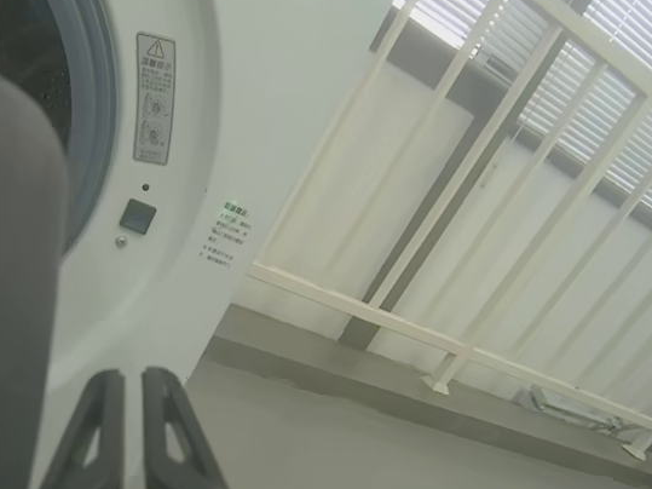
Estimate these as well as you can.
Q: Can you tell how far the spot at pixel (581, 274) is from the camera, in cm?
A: 191.7cm.
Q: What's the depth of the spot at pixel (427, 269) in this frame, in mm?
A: 1710mm.
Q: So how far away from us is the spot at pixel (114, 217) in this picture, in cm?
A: 42.0cm.
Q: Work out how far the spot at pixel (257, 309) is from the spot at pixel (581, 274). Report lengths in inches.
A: 35.7in.
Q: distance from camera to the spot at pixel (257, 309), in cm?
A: 168.4cm.
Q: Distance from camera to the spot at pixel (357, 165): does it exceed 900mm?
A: Yes.
